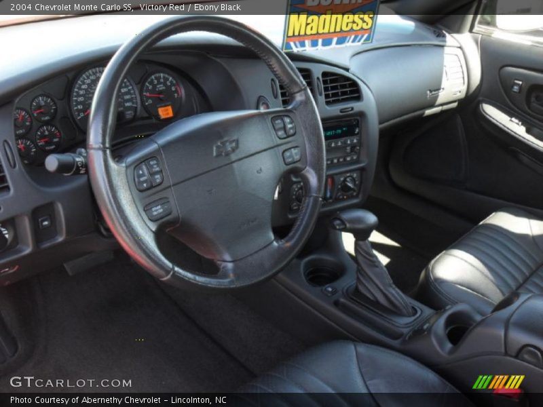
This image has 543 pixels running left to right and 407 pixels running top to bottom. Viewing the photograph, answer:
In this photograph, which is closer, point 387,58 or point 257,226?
point 257,226

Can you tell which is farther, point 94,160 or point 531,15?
point 531,15

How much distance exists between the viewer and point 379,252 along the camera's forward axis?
8.69 ft

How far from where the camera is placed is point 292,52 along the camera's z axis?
179cm

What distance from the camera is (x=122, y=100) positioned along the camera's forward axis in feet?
4.86

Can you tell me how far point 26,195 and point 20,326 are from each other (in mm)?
816

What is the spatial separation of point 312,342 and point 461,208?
1128 millimetres

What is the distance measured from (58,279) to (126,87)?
87 centimetres

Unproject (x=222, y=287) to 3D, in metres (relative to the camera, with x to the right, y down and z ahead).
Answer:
(-0.10, 0.18, 1.26)

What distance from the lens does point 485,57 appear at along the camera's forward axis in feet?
8.32

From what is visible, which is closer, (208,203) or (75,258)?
(208,203)

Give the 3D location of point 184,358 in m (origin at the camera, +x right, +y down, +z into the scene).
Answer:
(-0.29, 0.52, 2.01)

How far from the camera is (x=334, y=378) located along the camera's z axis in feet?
4.34

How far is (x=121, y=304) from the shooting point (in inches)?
84.1

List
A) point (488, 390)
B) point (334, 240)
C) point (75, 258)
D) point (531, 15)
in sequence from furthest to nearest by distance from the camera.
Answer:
point (531, 15) > point (334, 240) > point (75, 258) > point (488, 390)

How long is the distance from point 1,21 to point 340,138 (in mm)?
1047

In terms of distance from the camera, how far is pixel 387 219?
285 cm

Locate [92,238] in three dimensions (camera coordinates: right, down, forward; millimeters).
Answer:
(-457, 89, 1540)

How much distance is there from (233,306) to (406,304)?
702 mm

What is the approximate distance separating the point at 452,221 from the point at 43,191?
6.18ft

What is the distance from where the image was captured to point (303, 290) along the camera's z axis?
6.07 ft

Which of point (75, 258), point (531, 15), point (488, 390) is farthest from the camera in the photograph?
point (531, 15)

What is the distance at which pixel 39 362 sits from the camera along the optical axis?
6.37 ft
